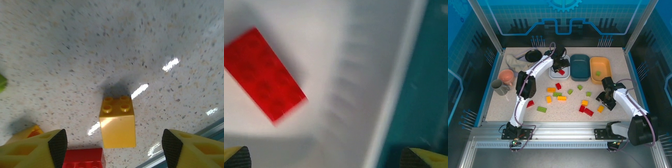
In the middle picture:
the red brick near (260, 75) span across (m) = 0.031
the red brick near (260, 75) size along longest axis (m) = 0.061
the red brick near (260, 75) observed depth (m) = 0.135
